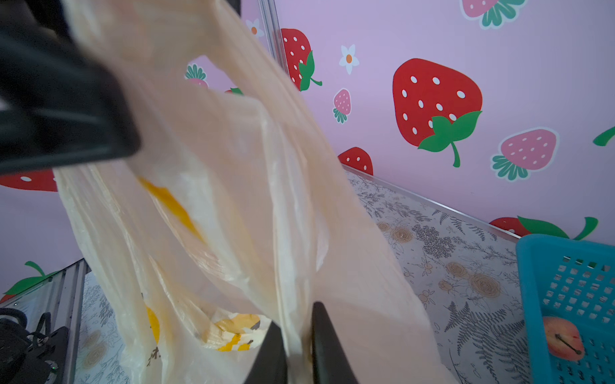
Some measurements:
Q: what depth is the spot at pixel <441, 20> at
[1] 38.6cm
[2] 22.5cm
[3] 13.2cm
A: 1
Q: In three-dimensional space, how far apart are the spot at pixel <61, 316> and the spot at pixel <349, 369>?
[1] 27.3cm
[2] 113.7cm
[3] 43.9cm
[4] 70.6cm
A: 4
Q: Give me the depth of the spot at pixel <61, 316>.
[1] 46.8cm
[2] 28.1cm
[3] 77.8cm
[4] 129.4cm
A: 1
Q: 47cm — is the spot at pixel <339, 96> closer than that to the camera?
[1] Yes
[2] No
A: 2
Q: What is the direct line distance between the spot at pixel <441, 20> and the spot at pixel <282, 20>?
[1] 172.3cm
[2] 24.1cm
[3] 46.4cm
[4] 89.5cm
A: 3
